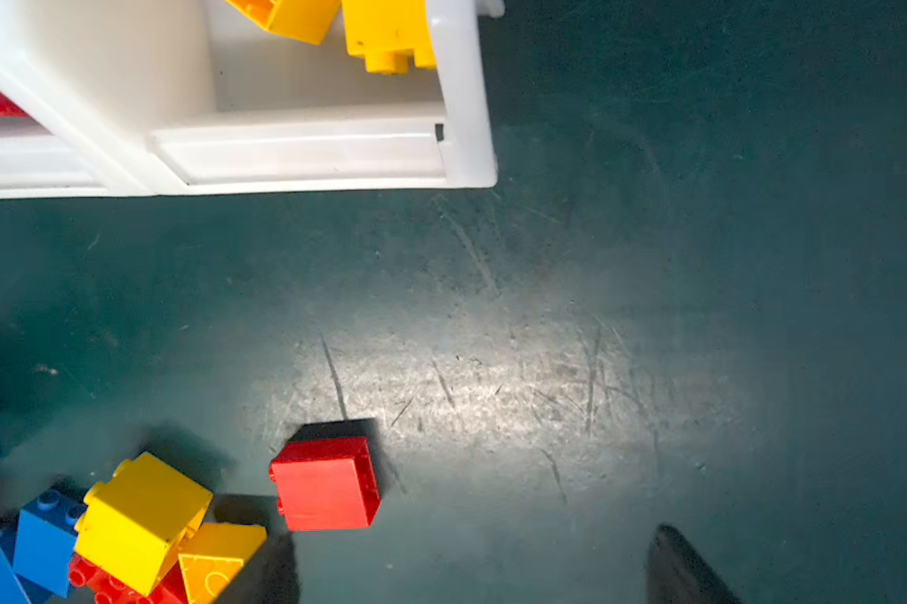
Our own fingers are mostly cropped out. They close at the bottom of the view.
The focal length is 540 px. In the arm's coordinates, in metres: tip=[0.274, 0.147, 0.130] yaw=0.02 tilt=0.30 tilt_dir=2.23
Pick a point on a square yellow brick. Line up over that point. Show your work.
Square yellow brick: pixel (147, 509)
Where the gripper would land: (508, 328)
Offset right in the image ≈ -0.155 m
Offset up in the image ≈ -0.080 m
Image right, in the arm's axes = (cos(yaw), sin(yaw)) = (cos(0.02), sin(0.02)) = (1.000, 0.020)
Image up, in the arm's axes = (-sin(yaw), cos(yaw)) = (-0.020, 1.000)
Move = offset right × image right + offset up × image up = -0.155 × (1.000, 0.020) + (-0.080) × (-0.020, 1.000) = (-0.153, -0.083) m
Goal = tip + move = (0.274, 0.147) + (-0.153, -0.083) = (0.121, 0.064) m
Distance to move = √((-0.153)² + (-0.083)²) = 0.174 m
Lined up before moving (within 0.02 m)? 0.174 ≥ 0.02, so no
